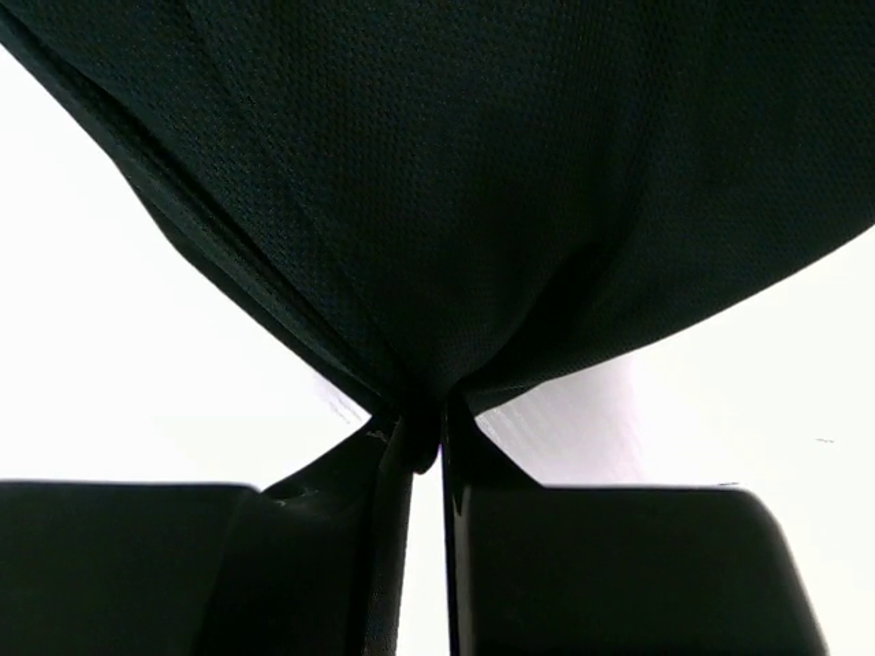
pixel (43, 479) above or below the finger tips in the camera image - below
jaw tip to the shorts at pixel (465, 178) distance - 6 cm
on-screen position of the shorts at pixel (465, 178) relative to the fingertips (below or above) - above
